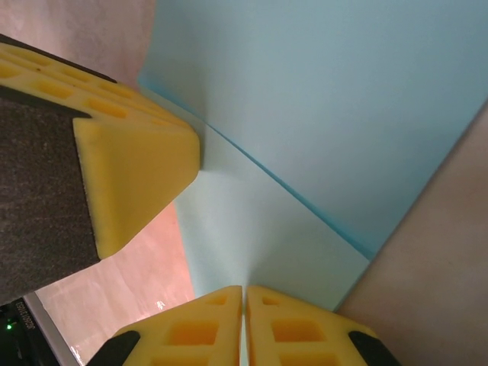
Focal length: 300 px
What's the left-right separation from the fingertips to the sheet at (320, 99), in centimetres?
1.7cm to the right.
